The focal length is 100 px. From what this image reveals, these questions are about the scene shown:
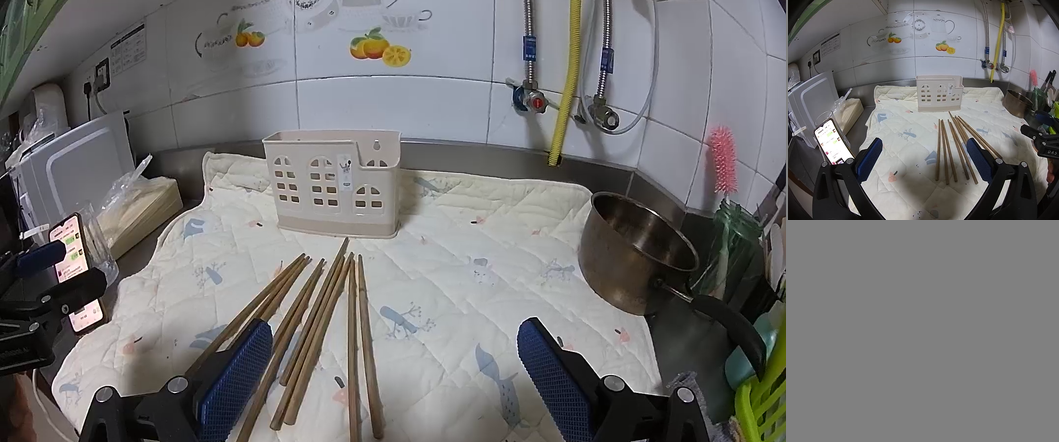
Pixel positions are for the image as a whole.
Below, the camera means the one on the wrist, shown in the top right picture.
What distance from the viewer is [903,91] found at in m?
0.47

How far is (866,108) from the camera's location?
493 millimetres

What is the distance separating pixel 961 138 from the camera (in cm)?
30.4

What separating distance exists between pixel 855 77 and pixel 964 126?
0.57m

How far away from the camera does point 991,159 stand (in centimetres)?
6.6

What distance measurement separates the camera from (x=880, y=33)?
0.36m

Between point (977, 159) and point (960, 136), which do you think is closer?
point (977, 159)

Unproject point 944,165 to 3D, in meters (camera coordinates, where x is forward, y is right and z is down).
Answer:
(0.229, 0.049, 0.141)

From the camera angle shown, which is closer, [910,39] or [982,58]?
[910,39]

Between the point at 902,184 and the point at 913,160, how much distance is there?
7.4 centimetres

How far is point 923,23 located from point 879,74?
33.2 cm

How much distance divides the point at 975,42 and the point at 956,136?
0.48 metres

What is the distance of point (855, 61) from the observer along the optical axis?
408mm

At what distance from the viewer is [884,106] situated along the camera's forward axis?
461 mm

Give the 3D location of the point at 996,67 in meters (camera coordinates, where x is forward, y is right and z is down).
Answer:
(0.487, 0.445, -0.259)

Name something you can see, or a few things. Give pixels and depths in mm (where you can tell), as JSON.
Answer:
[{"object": "knife", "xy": [1051, 80]}, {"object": "steel counter", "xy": [893, 83], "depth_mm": 472}]

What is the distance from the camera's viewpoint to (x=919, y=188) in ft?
0.58

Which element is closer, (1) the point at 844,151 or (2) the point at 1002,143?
(1) the point at 844,151
